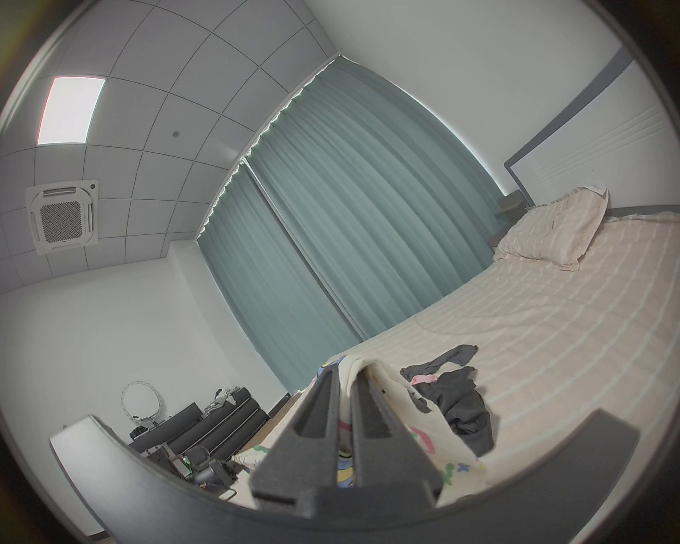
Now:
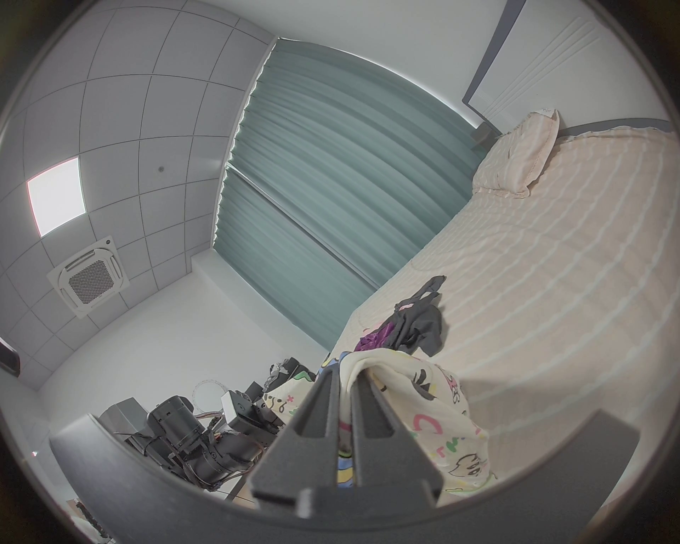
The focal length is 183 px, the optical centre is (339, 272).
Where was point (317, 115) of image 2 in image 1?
[352, 139]
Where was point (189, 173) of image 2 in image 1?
[202, 152]
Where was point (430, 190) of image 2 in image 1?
[446, 246]
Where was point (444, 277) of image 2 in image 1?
[476, 348]
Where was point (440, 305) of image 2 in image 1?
[478, 385]
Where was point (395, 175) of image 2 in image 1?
[415, 222]
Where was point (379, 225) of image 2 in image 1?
[383, 269]
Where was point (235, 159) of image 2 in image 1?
[252, 157]
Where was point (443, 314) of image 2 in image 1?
[485, 399]
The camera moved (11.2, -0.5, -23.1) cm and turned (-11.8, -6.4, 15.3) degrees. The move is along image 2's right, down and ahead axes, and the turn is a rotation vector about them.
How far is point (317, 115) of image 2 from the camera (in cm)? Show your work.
Match in image 1: (352, 139)
Lens distortion: too large to triangulate
Depth by eye ~ 140.4 cm
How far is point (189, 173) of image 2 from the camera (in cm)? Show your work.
Match in image 1: (202, 152)
Lens distortion: too large to triangulate
Depth by eye ~ 165.7 cm
